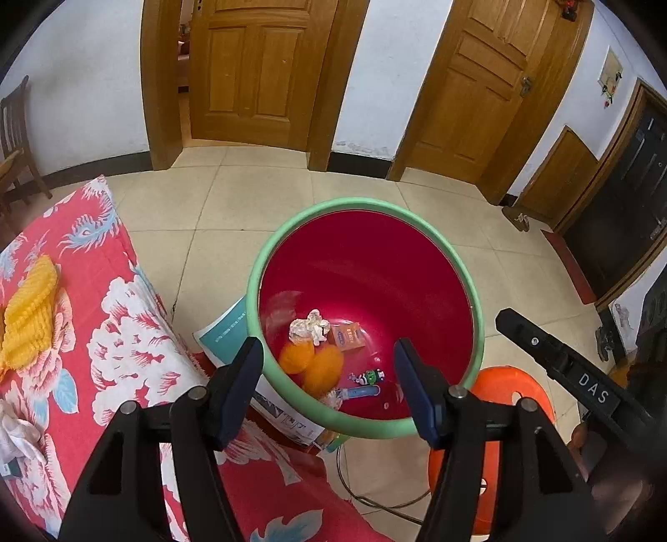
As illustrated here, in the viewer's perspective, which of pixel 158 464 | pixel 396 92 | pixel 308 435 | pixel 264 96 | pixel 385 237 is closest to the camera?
pixel 158 464

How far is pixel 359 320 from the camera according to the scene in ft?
1.48

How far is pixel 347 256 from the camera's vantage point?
13.59 inches

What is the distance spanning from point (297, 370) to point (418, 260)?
251 mm

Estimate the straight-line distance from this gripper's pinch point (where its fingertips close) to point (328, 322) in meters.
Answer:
0.31

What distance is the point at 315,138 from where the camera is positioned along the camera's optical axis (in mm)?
1135

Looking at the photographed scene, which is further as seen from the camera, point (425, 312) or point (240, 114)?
point (240, 114)

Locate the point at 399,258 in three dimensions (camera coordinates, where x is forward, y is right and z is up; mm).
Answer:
(331, 91, 25)

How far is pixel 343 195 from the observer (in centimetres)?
120.6

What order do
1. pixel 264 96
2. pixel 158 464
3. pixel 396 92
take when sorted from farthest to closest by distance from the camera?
1. pixel 264 96
2. pixel 396 92
3. pixel 158 464

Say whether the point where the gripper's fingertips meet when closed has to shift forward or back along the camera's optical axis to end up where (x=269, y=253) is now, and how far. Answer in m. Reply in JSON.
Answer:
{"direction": "forward", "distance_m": 0.106}

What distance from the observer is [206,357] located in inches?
15.52

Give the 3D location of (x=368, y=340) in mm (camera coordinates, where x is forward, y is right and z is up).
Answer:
(449, 67, -115)

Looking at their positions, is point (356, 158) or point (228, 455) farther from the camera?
point (356, 158)

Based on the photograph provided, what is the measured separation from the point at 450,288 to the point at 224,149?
147.0 centimetres

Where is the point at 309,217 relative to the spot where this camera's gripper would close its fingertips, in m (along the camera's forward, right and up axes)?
(0.136, -0.023, 0.098)

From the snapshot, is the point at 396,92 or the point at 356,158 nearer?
the point at 396,92

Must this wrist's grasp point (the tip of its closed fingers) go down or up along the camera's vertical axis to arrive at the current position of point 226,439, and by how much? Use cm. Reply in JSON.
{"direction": "down", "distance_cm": 1.7}

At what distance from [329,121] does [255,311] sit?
1147 mm

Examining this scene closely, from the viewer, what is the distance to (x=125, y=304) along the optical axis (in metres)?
0.16

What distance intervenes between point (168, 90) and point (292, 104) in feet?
2.26

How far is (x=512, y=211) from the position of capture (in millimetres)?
1512

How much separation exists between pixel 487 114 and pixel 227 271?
175.7cm

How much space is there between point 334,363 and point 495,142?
6.106 ft

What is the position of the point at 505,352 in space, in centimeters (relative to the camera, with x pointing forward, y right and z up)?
(83.8, 70.6, -30.7)

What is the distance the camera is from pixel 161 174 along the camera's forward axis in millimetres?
1072

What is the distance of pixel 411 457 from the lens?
0.60m
